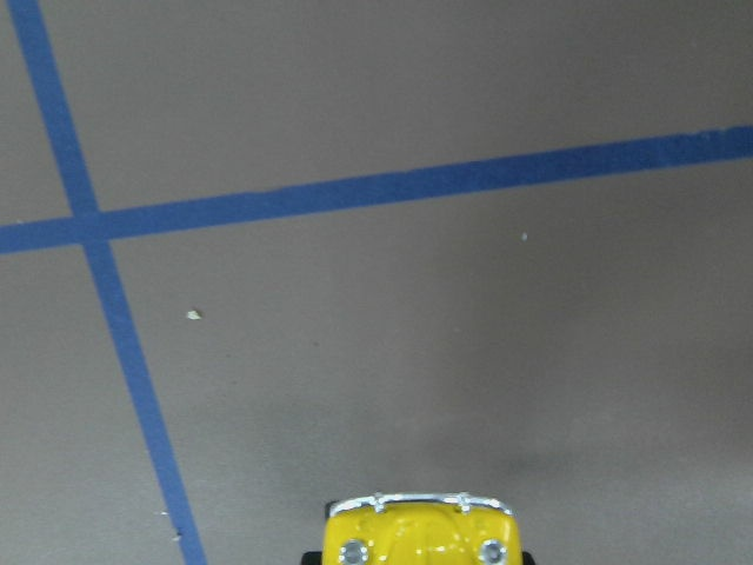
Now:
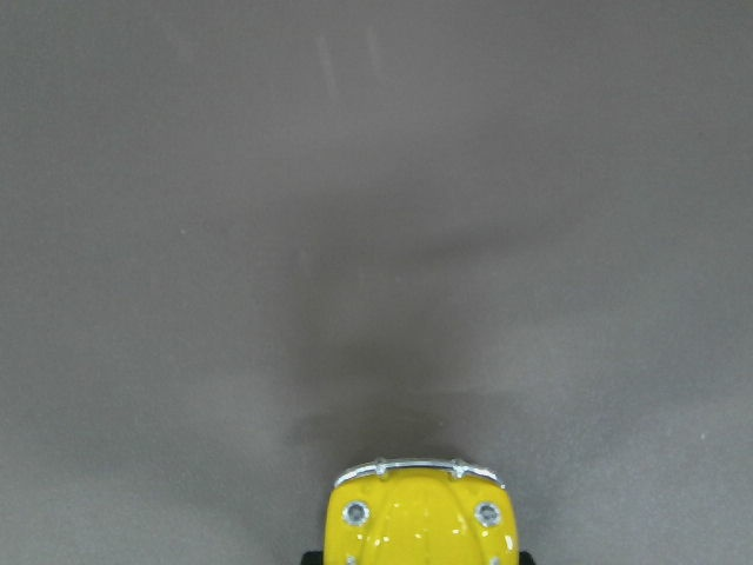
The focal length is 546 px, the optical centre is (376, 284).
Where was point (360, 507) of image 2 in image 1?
moved
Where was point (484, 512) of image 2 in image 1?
moved
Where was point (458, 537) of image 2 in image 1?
out of view
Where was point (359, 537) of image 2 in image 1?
out of view
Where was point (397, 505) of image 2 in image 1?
moved
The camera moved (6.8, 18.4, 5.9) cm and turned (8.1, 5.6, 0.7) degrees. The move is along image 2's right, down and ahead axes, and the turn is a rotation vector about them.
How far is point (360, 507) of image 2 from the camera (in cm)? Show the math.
Same point in image 1: it moved, so can't triangulate
Depth ≈ 14.1 cm
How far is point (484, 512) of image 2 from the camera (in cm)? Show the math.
Same point in image 1: it moved, so can't triangulate
Depth ≈ 13.8 cm
